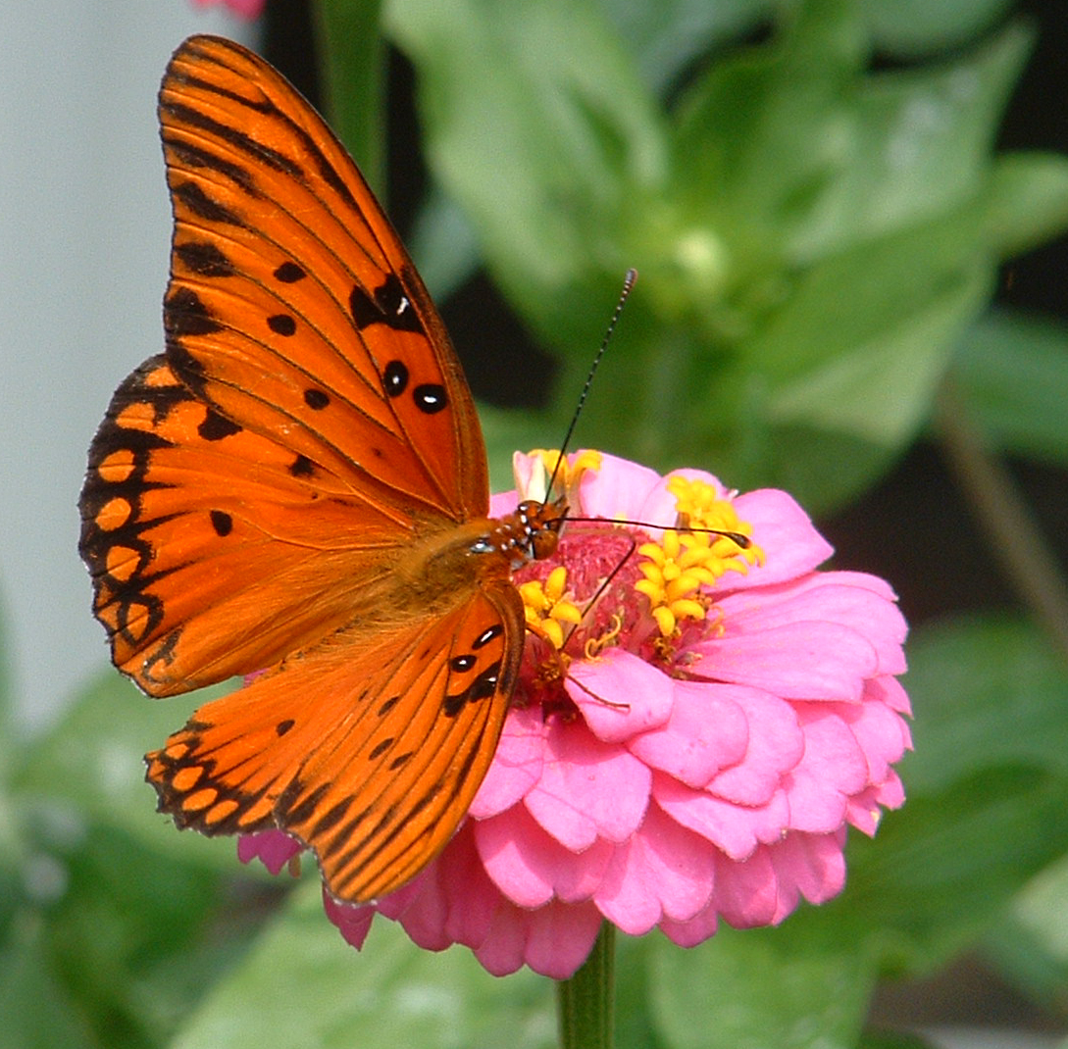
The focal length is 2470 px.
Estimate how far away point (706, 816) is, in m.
0.195
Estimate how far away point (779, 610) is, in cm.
22.2
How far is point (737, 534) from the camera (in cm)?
22.2
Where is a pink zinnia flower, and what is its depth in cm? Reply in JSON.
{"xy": [667, 730], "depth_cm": 20.0}
